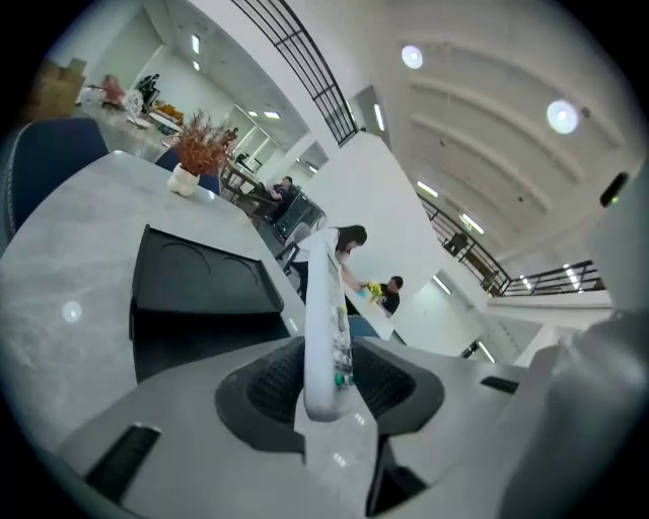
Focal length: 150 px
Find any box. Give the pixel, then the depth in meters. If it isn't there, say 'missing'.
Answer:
column 194, row 279, 0.18 m
